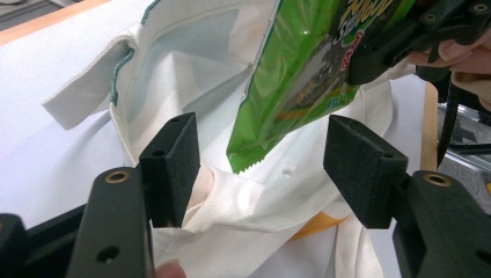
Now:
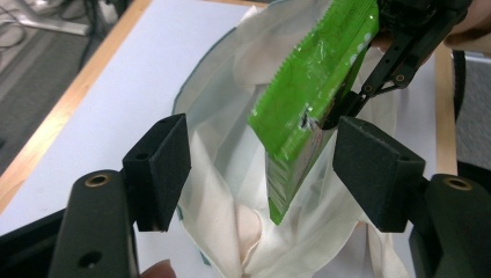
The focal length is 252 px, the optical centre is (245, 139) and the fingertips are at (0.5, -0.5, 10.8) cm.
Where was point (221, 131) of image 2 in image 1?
[199, 83]
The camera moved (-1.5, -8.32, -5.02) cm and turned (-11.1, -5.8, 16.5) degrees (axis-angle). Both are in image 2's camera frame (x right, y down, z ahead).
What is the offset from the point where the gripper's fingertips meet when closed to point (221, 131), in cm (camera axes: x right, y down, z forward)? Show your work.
In image 1: (199, 83)
Lens distortion: small
Without the rotation = (199, 83) rotated by (11.1, 5.8, -16.5) degrees = (201, 44)
Shift in y = 44 − 131 = -87 px
Pixels from centre = 44 − 139 = -95 px
Depth = (focal length × move down − pixels from centre × move ahead) ÷ shift = (252 × (-8.32) − (-95) × (-5.02)) ÷ (-87) = (-2096.64 − 476.9) ÷ (-87) = -2573.54 ÷ (-87) = 29.6 cm
Right of the camera = (x − centre x) × depth ÷ focal length = (221 − 245) × 29.6 ÷ 252 = -2.8 cm
Down from the camera = (y − centre y) × depth ÷ focal length = (131 − 139) × 29.6 ÷ 252 = -0.9 cm
From the fingertips = (right, down, depth) − fingertips = (-2.8, -0.9, 29.6) − (0.5, -0.5, 10.8) = (-3.3, -0.4, 18.8) cm
Between the fingers? no
